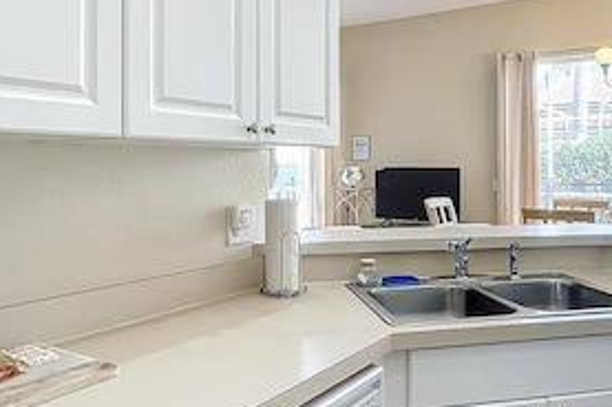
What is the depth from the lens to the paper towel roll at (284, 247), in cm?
174.5
